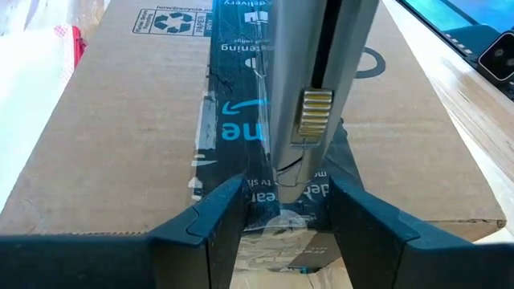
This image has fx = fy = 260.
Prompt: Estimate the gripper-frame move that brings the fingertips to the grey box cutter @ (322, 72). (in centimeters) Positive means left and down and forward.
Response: -0.6, -5.1, -3.0

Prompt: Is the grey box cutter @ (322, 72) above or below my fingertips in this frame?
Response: Above.

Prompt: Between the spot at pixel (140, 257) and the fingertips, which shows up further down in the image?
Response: The spot at pixel (140, 257).

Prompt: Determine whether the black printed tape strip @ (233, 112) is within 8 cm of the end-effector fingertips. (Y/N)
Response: Y.

